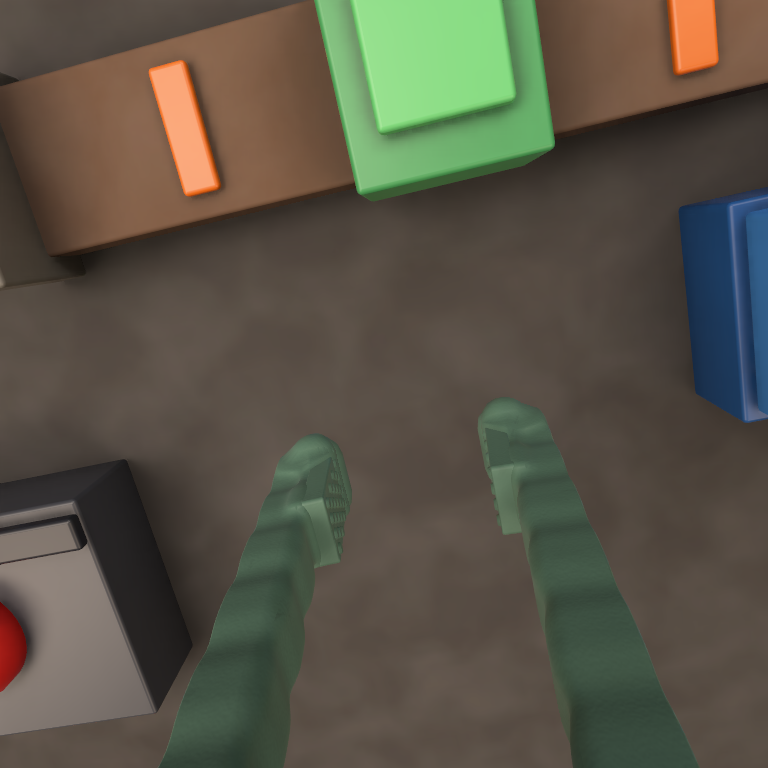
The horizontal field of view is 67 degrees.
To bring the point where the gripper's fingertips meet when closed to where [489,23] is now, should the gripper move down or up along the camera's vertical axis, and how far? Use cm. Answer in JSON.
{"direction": "up", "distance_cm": 12.9}

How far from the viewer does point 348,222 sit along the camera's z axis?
0.270m

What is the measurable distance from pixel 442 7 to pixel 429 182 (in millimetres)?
53

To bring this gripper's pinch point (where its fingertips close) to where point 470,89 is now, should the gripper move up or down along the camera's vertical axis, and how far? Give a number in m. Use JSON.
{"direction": "up", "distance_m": 0.112}

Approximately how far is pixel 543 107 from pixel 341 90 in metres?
0.064

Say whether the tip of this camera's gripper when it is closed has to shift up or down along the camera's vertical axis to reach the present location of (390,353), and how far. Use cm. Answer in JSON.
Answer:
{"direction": "up", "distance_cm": 3.7}

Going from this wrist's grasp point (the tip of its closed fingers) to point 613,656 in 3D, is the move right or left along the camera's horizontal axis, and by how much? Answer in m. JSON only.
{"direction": "right", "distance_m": 0.021}

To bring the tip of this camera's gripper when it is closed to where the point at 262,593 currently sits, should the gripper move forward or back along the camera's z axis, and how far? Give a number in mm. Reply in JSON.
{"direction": "back", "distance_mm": 66}

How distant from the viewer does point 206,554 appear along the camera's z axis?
32.1 centimetres

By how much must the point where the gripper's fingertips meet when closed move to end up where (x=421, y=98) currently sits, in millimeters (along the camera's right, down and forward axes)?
(3, -110, 6)

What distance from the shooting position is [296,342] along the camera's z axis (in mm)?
287

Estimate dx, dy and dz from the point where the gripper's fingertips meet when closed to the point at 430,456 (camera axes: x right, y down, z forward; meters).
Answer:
(0.015, 0.015, 0.127)

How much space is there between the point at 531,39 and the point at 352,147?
0.208 feet

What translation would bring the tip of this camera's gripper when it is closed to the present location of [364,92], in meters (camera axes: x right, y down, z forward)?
(-0.015, -0.115, 0.012)

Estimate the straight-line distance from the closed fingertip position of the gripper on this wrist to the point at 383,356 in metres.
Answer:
0.120

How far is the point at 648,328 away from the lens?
27.6cm

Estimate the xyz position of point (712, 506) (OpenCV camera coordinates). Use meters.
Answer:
(0.169, 0.063, 0.297)

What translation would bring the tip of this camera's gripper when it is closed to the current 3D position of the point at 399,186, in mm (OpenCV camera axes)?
(-4, -88, 21)

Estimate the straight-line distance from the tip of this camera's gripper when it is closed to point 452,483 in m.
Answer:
0.136

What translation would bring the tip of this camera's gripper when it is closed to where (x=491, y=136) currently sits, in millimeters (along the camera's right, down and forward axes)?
(26, -101, 14)
